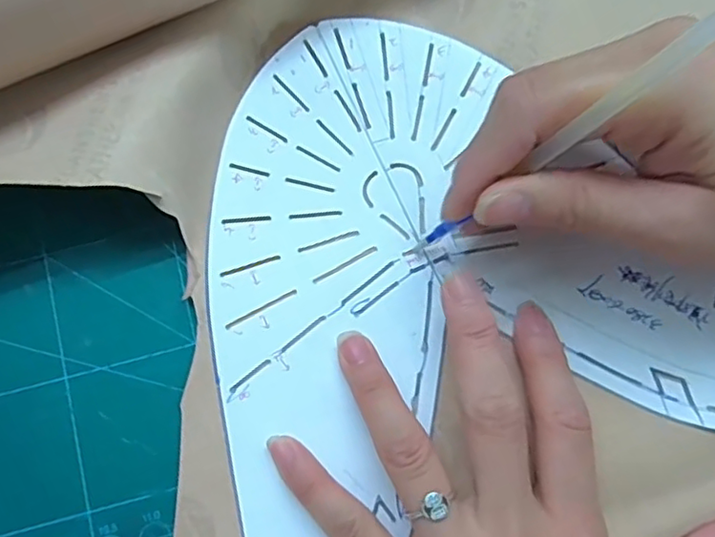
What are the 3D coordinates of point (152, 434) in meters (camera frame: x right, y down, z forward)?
(-0.076, 0.061, 0.223)

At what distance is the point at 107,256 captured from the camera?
243 millimetres

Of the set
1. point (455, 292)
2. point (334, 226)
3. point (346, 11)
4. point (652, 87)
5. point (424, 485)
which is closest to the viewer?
point (652, 87)

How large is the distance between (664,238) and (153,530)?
19.5cm

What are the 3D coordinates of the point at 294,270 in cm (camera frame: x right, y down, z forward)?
(-2.5, 0.1, 24.3)

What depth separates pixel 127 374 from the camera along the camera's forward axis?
0.230 m

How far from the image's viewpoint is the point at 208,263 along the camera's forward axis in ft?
0.791

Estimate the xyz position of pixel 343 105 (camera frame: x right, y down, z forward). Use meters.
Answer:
(-0.006, -0.066, 0.261)

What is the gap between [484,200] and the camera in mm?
201

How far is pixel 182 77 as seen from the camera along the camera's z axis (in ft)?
0.772

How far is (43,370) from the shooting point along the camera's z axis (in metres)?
0.229

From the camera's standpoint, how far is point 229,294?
23.9 cm

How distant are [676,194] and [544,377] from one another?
0.237ft

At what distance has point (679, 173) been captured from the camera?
191mm

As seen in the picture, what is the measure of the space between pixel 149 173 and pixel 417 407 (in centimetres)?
13.0

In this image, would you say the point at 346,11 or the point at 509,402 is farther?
the point at 346,11

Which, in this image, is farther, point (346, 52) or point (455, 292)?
point (346, 52)

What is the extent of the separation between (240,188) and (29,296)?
9.3cm

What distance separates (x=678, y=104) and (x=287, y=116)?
0.142m

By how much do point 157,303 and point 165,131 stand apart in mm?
65

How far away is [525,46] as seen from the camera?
0.269m

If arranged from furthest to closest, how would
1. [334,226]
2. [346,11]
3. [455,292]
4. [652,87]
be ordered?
[346,11]
[334,226]
[455,292]
[652,87]

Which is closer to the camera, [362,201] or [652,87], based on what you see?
[652,87]
